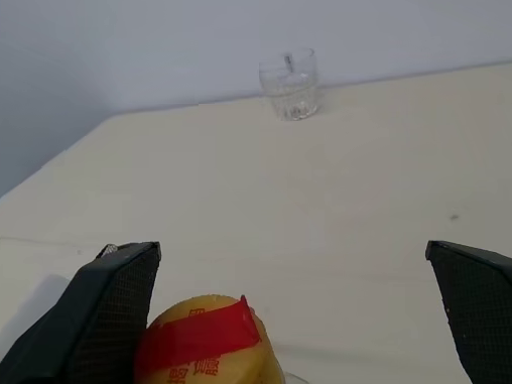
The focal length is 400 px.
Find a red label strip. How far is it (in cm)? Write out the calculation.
Location: (224, 331)
Endpoints: (135, 358), (253, 319)
Span in the image = sqrt((253 - 135)^2 + (358 - 319)^2) = 124 px
Physical span ≈ 2.5 cm
Depth = focal length * physical span / span in the image = 400 * 2.5 / 124 = 8.1 cm
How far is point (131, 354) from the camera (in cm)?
7.6
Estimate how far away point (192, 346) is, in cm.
8.2
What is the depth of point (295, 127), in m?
0.532
